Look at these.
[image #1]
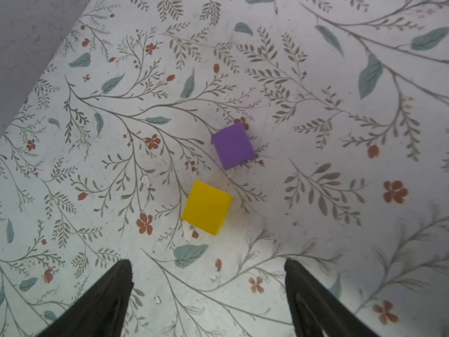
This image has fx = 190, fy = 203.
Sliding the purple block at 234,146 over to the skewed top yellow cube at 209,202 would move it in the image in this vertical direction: down.
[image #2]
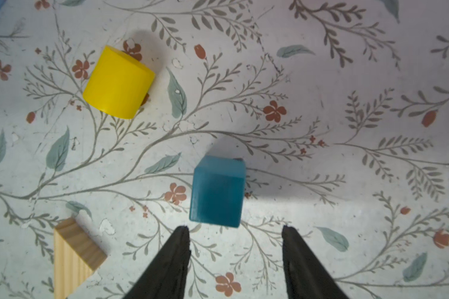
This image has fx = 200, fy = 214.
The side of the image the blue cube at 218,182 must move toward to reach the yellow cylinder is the left.
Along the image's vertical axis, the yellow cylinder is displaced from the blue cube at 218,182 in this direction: up.
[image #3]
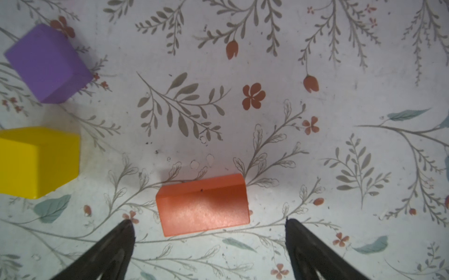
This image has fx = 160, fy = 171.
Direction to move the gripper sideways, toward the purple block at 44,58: left.
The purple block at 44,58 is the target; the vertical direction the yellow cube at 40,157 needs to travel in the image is up.
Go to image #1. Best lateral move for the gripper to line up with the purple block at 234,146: right.
